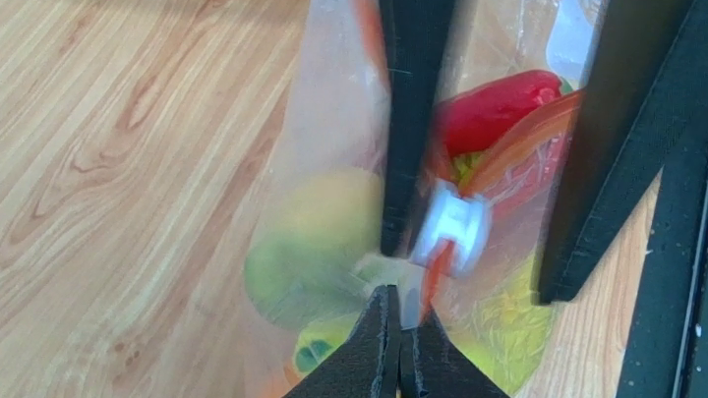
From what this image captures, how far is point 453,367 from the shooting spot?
3.80 inches

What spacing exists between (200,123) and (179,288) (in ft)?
0.407

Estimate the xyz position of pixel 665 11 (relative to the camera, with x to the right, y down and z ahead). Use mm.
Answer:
(45, -27, 89)

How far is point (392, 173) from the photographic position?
0.336 feet

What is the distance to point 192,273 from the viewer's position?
1.311 feet

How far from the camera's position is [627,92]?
0.317ft

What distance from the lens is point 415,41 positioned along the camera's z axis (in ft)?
0.297

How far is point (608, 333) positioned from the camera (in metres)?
0.374

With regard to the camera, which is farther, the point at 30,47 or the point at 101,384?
the point at 30,47

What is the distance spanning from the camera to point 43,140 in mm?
452

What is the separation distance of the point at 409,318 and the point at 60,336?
1.048 feet

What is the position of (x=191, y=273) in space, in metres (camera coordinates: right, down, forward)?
(-0.099, 0.046, 0.400)

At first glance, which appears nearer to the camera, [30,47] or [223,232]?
[223,232]

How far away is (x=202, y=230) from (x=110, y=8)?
0.214 metres

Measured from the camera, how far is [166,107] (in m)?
0.465

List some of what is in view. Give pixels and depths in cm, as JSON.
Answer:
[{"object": "slider", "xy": [453, 232], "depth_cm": 11.1}]

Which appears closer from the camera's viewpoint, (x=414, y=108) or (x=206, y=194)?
(x=414, y=108)

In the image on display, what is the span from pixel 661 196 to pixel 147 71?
377mm
